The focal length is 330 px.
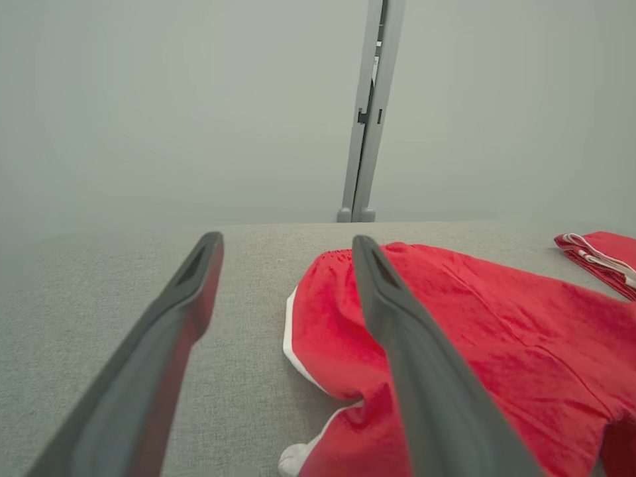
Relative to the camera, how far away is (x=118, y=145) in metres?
0.687

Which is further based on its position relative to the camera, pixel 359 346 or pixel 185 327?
pixel 359 346

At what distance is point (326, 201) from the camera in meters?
0.885

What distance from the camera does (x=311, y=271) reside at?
0.329 m

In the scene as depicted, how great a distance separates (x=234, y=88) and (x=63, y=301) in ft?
1.866

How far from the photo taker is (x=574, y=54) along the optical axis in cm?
83.7

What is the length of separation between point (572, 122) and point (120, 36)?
45.11 inches

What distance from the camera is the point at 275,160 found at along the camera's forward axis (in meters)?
0.795

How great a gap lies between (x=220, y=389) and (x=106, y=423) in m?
0.213

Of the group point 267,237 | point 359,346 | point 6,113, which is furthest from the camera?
point 6,113

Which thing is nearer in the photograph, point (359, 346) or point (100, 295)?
point (359, 346)

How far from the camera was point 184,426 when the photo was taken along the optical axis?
21.6 centimetres

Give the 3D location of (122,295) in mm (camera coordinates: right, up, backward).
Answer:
(-204, -60, -314)

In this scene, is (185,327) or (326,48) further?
(326,48)

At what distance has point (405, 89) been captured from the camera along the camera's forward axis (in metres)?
0.785

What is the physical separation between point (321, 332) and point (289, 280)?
0.333 ft

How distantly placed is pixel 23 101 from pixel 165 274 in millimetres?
615

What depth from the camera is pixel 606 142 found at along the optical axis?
0.990m

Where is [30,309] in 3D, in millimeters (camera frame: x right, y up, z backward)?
(-287, -72, -287)

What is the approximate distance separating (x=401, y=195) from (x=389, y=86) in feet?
0.954

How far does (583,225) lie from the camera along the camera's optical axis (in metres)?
0.644

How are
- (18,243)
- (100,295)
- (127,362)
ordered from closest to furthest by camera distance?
(127,362), (100,295), (18,243)

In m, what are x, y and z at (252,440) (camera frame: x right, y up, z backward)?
(-0.044, -0.137, -0.217)
